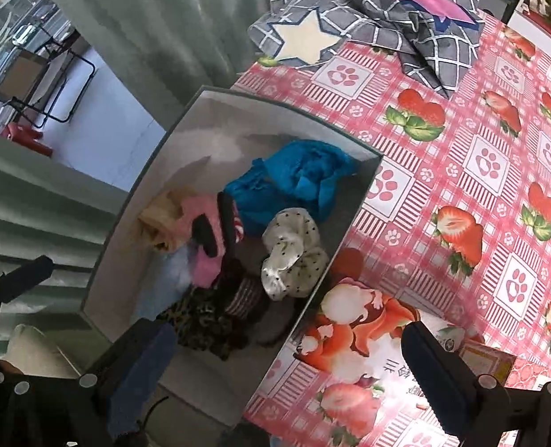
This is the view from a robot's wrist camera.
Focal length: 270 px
1. Determine whether the pink strawberry-and-paw-print tablecloth at pixel column 484, row 171 is positioned farther from the camera than the point at column 267, row 27.
No.
2. Determine whether the point at column 332, row 93 is positioned farther from the camera than the point at column 187, row 342.
Yes.
3. Determine whether the point at column 147, row 308 is positioned farther from the camera than the point at column 106, row 58.
No.
4. Where along the depth axis is the point at column 289, row 113, counting from the camera? No need to be exact.
Depth: 0.25 metres.
5. Depth of the point at column 496, row 197 from the viewer? No need to be exact.
I'd estimate 0.28 metres.
